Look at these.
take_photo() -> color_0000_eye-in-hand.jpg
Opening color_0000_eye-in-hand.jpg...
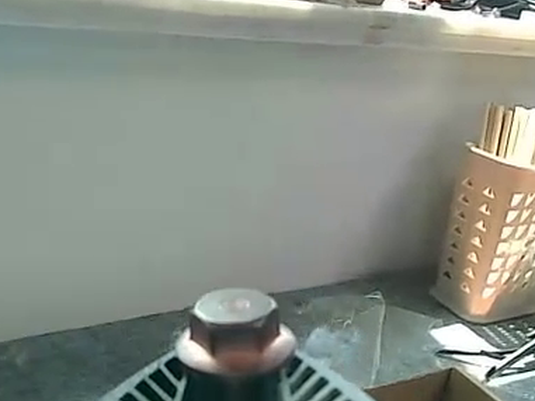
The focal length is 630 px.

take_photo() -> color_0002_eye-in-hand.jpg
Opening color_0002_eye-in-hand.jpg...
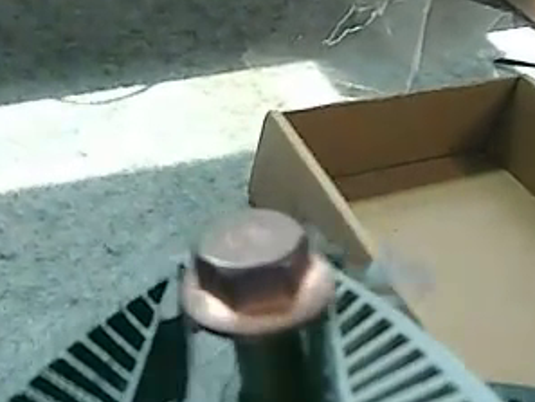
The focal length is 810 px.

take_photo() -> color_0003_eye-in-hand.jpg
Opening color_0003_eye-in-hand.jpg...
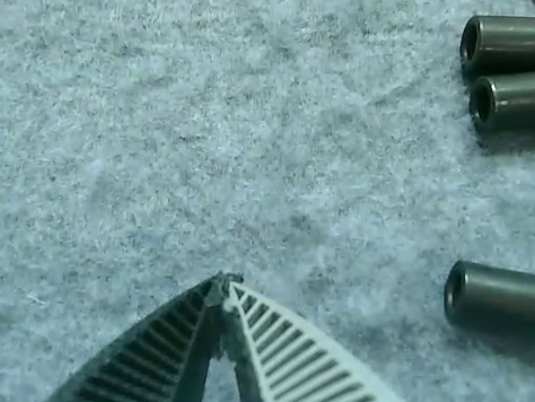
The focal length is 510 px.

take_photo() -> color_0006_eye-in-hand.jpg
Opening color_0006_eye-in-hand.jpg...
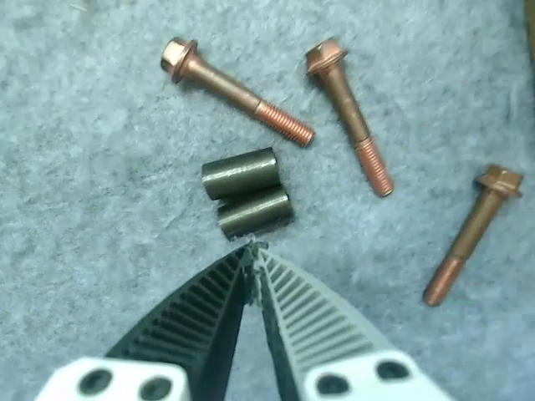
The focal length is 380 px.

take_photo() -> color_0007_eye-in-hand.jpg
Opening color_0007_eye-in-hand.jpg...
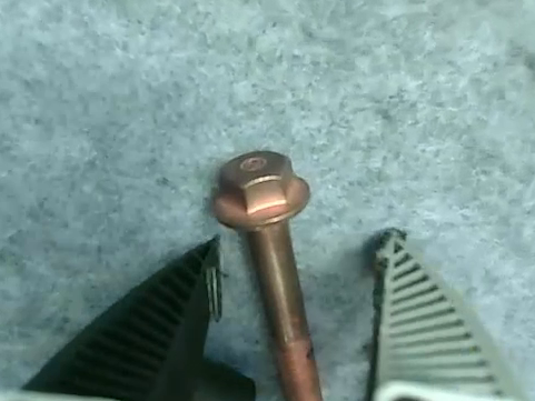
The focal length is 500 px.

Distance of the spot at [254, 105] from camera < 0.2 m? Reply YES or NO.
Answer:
YES.
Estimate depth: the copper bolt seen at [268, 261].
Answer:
The depth is 0.111 m.
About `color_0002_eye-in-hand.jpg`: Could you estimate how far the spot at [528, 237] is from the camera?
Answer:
Depth: 0.395 m.
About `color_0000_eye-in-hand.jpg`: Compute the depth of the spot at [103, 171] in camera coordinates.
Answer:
Around 0.481 m.
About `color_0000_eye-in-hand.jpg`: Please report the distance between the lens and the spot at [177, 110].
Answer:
Around 0.494 m.
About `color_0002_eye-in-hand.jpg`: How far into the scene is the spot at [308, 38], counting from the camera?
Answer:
0.497 m or so.
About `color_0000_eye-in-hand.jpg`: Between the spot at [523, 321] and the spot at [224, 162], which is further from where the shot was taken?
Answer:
the spot at [523, 321]
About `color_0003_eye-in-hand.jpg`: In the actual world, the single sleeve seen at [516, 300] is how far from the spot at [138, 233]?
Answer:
Somewhere around 0.113 m.
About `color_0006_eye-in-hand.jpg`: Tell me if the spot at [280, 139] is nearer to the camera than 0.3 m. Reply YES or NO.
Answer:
YES.
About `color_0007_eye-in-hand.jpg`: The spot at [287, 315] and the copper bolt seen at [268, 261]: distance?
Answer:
The distance is about 0.016 m.
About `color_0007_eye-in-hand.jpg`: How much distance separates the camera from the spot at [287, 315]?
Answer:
0.118 m, roughly.
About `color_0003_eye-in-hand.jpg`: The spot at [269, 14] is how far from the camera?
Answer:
0.186 m from the camera.
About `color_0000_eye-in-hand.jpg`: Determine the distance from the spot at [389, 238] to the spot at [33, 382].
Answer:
~0.380 m
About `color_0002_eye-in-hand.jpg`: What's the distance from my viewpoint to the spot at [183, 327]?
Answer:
That's 0.122 m.
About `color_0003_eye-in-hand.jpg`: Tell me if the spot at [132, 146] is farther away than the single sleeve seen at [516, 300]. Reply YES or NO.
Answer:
YES.
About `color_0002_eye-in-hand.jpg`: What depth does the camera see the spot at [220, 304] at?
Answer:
The spot at [220, 304] sits about 0.114 m away.
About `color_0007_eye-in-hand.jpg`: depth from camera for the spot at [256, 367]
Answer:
0.135 m from the camera.
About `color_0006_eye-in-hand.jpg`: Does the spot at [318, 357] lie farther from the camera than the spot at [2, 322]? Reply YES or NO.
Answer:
NO.
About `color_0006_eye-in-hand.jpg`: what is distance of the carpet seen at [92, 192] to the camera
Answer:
Looks like 0.190 m.
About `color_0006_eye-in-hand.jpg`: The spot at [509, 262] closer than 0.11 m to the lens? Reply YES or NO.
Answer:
NO.
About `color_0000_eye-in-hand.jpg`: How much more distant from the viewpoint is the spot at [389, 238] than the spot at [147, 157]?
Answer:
The gap is 0.169 m.
